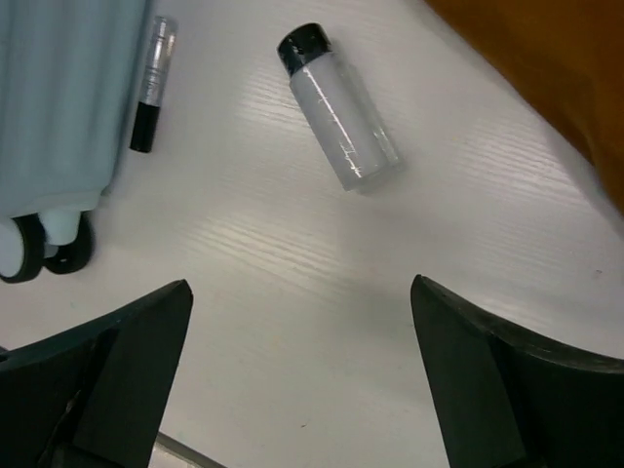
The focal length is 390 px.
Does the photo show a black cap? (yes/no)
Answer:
yes
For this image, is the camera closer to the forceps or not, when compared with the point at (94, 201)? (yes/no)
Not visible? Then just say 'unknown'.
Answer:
unknown
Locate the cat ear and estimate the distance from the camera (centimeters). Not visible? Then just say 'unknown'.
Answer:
unknown
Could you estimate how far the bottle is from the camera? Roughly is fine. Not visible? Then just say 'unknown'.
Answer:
21 cm
